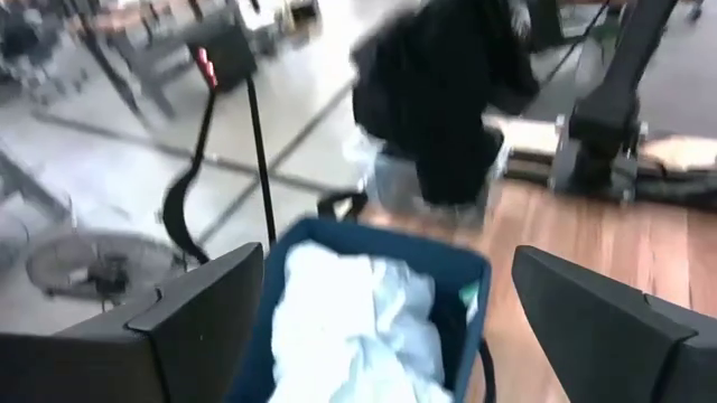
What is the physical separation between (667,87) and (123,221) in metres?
3.442

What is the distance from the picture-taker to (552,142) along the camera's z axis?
0.720 metres

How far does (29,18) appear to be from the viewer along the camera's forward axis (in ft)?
11.487

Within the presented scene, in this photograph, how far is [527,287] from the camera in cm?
10.0

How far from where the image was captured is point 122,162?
2.905 metres

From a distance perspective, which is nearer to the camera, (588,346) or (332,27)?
(588,346)

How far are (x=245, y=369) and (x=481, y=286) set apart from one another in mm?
312

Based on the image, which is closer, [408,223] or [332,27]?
[408,223]

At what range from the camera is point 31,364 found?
0.121 ft

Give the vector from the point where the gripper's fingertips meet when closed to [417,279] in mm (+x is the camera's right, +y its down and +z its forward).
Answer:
(65, 80, 371)

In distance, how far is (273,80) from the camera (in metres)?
3.397

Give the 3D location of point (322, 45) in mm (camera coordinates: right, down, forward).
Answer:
(-395, -1626, 3689)

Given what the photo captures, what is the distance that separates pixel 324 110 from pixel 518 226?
238.4 centimetres

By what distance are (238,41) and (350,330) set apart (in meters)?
3.680

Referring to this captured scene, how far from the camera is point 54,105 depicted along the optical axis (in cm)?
404.5

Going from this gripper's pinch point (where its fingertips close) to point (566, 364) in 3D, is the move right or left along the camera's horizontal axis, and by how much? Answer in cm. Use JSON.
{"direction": "right", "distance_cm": 3.8}

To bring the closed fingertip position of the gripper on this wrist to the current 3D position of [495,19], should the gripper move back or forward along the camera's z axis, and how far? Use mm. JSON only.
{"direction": "forward", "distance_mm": 195}

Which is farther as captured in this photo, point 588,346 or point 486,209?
point 486,209

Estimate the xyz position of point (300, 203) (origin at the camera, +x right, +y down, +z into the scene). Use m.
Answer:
(-0.344, -0.008, 2.087)

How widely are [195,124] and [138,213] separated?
1.053 m

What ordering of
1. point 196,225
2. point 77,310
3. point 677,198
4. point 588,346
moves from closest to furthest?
point 588,346 → point 677,198 → point 77,310 → point 196,225

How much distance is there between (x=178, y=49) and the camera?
325.4 cm

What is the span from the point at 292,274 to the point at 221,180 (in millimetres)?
2139

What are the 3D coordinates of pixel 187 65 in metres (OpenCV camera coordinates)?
(-1.686, -1.355, 3.505)

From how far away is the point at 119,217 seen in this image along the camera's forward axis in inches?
93.33

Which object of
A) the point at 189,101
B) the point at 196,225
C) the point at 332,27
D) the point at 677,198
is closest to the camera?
the point at 677,198

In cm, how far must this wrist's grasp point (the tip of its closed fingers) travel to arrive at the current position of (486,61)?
29.3
